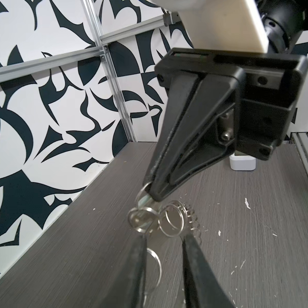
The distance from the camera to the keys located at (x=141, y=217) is 11 cm.
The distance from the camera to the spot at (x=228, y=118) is 11 cm.
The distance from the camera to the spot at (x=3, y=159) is 49 cm.
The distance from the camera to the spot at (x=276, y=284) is 30 cm.
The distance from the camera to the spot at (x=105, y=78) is 80 cm.
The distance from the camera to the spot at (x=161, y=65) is 14 cm.
